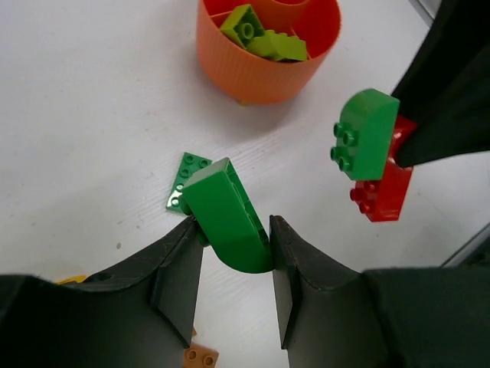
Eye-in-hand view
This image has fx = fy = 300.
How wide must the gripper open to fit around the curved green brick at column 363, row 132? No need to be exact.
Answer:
3 centimetres
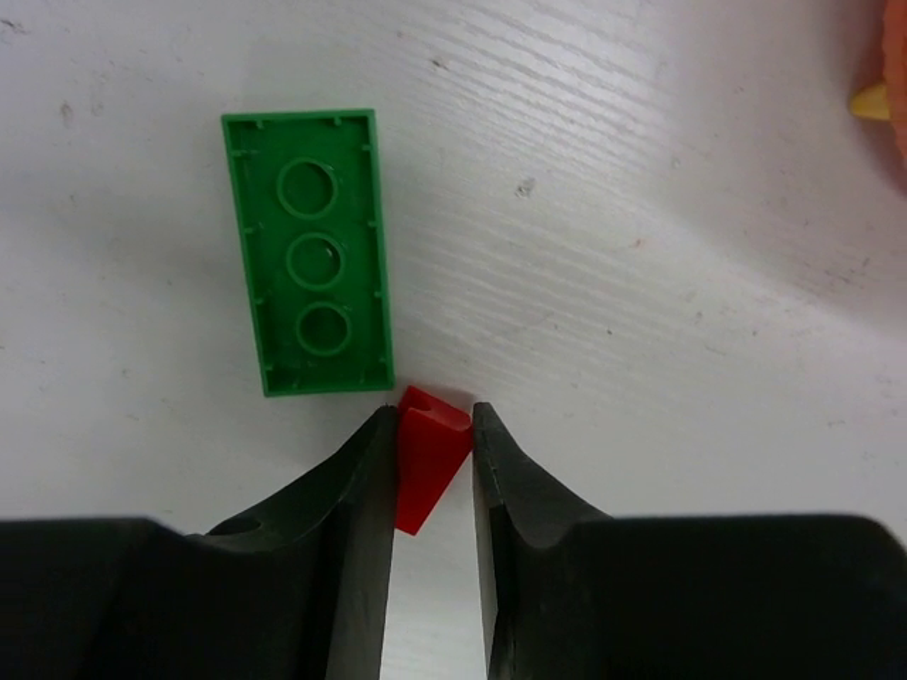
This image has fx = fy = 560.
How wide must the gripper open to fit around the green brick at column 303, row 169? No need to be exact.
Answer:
3 centimetres
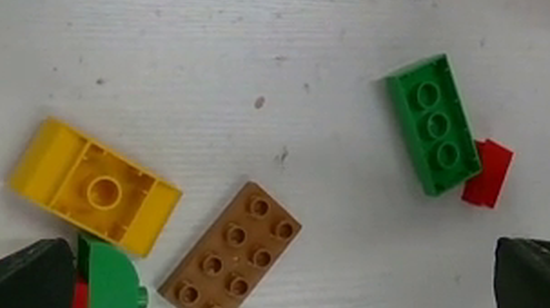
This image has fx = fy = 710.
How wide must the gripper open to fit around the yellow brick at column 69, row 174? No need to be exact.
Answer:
3 centimetres
